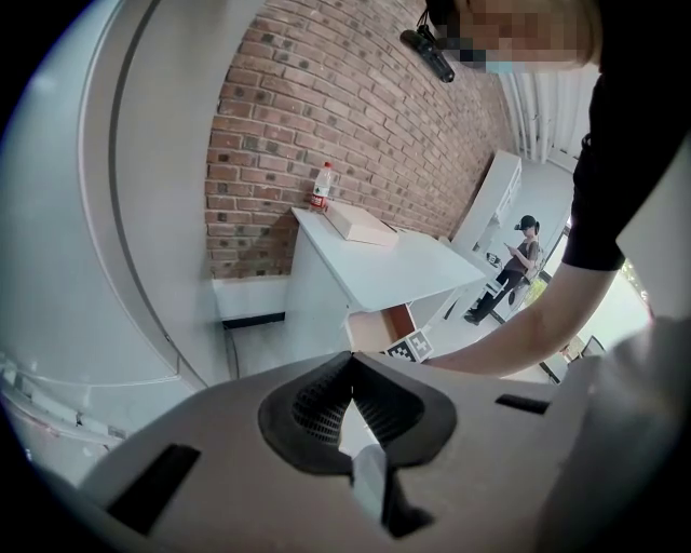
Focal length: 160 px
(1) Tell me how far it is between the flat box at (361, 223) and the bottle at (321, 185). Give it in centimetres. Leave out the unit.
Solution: 25.1
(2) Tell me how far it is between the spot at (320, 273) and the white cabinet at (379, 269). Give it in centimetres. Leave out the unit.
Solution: 18.8
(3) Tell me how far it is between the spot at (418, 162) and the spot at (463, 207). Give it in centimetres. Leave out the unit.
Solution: 107.8
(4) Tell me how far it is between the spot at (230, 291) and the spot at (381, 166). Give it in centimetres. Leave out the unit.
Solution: 104.0
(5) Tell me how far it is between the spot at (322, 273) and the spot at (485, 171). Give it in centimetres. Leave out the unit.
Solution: 216.2
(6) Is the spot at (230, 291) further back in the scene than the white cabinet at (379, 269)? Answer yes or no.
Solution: yes
